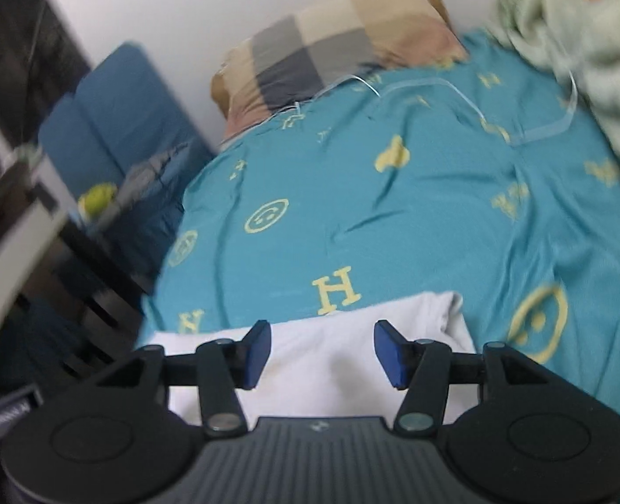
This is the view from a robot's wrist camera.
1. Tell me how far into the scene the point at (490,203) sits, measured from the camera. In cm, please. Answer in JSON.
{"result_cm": 29.5}
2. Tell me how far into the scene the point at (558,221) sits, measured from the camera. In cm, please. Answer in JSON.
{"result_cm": 24.2}
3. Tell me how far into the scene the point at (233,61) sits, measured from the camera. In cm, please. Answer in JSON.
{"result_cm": 90.9}
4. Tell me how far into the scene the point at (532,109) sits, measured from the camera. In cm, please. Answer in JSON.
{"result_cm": 37.5}
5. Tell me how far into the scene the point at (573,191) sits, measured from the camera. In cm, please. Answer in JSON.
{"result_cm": 25.7}
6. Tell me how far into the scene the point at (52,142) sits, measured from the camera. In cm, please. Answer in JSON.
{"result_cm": 106.9}
